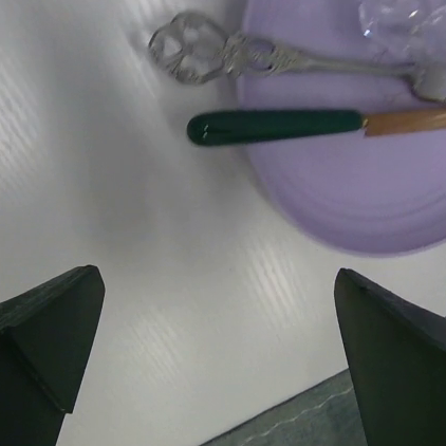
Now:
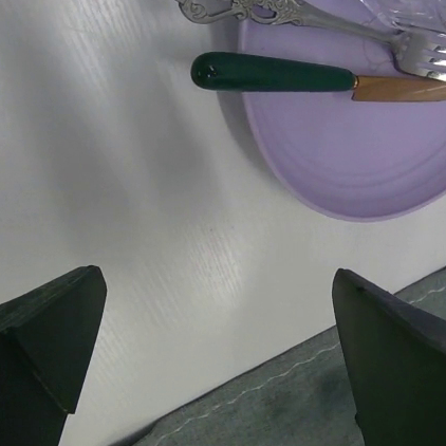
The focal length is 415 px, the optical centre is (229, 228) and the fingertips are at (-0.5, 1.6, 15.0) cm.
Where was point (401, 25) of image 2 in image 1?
[413, 56]
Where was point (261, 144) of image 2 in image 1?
[270, 189]
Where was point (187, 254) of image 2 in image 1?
[206, 291]
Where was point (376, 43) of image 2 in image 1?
[389, 77]
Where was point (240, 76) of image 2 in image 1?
[240, 131]
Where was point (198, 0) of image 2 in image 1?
[188, 65]
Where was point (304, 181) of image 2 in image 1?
[321, 220]
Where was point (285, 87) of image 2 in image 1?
[288, 136]
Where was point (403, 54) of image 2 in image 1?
[419, 83]
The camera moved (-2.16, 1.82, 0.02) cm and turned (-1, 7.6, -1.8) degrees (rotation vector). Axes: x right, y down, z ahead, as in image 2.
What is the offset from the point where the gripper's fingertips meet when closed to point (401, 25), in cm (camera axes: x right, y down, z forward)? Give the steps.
Match in image 1: (413, 56)
Lens distortion: small
Without the rotation = (413, 56) rotated by (1, -7.6, 1.8) degrees = (357, 61)
Parallax in x = 357 - 401 = -44 px
Pixels from centre = 357 - 229 = 128 px
Depth = (focal length · move right - pixels from centre · move ahead) / parallax = (415 · (-2.16) - 128 · 0.02) / (-44) = (-896.4 - 2.56) / (-44) = -898.96 / (-44) = 20.4 cm
Right of the camera = (x - centre x) · depth / focal length = (401 - 229) · 20.4 / 415 = 8.5 cm
Down from the camera = (y - centre y) · depth / focal length = (25 - 228) · 20.4 / 415 = -10.0 cm
Offset = (right, down, depth) - fingertips = (8.5, -10.0, 20.4) - (-0.5, 1.6, 15.0) = (9.0, -11.6, 5.4) cm
Between the fingers? no
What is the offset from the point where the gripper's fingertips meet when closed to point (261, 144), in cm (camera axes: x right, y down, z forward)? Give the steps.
Match in image 1: (270, 189)
Lens distortion: small
Without the rotation = (270, 189) rotated by (1, -7.6, 1.8) degrees = (216, 182)
Parallax in x = 216 - 261 = -45 px
Pixels from centre = 216 - 229 = -13 px
Depth = (focal length · move right - pixels from centre · move ahead) / parallax = (415 · (-2.16) - (-13) · 0.02) / (-45) = (-896.4 - (-0.26)) / (-45) = -896.14 / (-45) = 19.9 cm
Right of the camera = (x - centre x) · depth / focal length = (261 - 229) · 19.9 / 415 = 1.5 cm
Down from the camera = (y - centre y) · depth / focal length = (144 - 228) · 19.9 / 415 = -4.0 cm
Offset = (right, down, depth) - fingertips = (1.5, -4.0, 19.9) - (-0.5, 1.6, 15.0) = (2.0, -5.6, 4.9) cm
Between the fingers? no
